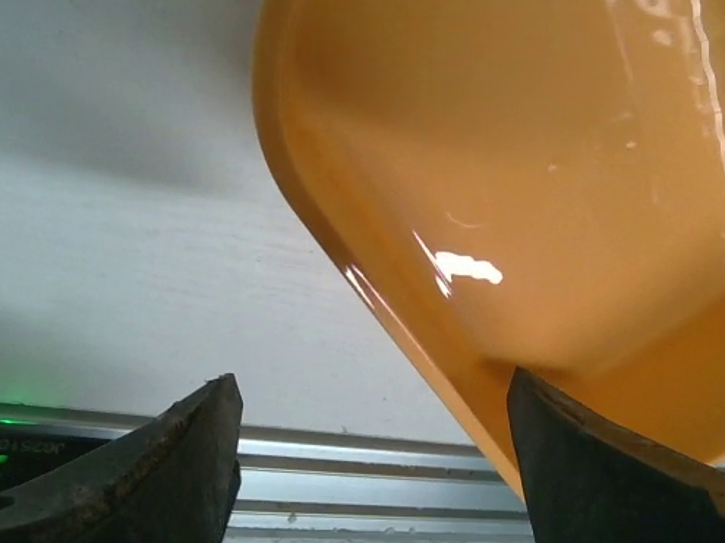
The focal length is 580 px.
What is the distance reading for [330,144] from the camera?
0.20 metres

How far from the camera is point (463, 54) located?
0.20 m

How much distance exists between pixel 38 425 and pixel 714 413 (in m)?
0.28

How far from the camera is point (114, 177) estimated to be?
0.19m

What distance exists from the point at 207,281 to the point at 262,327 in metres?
0.03

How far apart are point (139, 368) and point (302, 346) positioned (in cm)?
6.6

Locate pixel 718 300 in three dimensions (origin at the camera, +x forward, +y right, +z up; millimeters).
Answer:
(266, 161, -13)

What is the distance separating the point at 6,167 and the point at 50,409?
0.327ft

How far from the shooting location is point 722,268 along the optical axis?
26.7 centimetres

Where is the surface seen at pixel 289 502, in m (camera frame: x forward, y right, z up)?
(0.281, -0.037, -0.116)

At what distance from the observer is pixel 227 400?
130 mm

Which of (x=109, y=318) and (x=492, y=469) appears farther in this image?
(x=492, y=469)

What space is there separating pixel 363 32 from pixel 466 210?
3.02 inches

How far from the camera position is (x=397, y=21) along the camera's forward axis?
7.27 inches

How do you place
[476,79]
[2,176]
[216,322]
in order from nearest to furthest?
[2,176], [476,79], [216,322]

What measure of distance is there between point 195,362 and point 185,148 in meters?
0.09

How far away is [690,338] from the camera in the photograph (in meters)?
0.27

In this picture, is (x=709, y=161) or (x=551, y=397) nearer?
(x=551, y=397)

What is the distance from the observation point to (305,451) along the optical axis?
26.6cm

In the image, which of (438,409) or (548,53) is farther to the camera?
(438,409)

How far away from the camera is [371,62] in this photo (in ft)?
0.62

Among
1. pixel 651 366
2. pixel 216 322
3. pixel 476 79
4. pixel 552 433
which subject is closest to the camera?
pixel 552 433

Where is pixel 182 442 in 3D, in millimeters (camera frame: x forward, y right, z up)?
(97, -31, -30)
